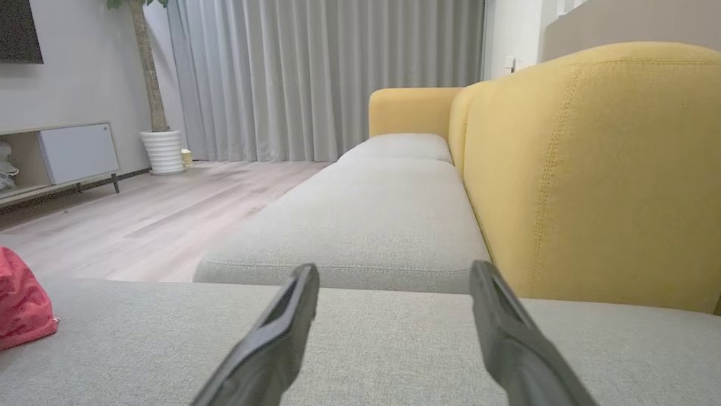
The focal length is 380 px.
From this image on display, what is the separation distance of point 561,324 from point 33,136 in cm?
284.5

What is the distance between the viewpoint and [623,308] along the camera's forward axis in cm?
42.2

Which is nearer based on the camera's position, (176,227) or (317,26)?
(176,227)

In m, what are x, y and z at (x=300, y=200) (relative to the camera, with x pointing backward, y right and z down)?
(-0.943, -0.146, -0.003)

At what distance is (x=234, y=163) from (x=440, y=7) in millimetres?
2444

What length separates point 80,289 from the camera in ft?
1.687

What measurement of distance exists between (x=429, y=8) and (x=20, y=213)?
339.2 centimetres

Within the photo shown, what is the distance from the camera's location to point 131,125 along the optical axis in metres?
3.349

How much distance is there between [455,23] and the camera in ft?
11.348

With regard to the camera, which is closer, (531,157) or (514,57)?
(531,157)

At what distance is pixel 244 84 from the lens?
3.904 m

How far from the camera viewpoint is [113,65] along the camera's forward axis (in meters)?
3.202

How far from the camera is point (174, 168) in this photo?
3.489 metres

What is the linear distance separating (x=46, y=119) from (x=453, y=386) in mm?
3265

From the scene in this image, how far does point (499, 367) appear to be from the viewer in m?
0.077

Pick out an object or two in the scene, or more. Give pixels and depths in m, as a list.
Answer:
- yellow backrest (608,167): 0.471 m
- potted plant (144,39): 3.291 m

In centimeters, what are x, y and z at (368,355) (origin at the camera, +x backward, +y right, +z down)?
(-32.5, 0.7, 13.7)

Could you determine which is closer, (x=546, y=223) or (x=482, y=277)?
(x=482, y=277)
